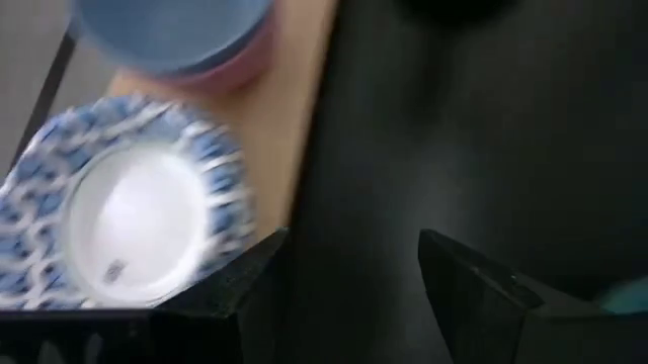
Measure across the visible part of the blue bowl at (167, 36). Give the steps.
Physical span ~ 10.5 cm
Opposite edges: (89, 37), (251, 37)
Apparent span = 251 - 89 = 162 px
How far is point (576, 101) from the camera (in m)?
0.319
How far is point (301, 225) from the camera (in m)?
0.316
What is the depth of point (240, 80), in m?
0.267
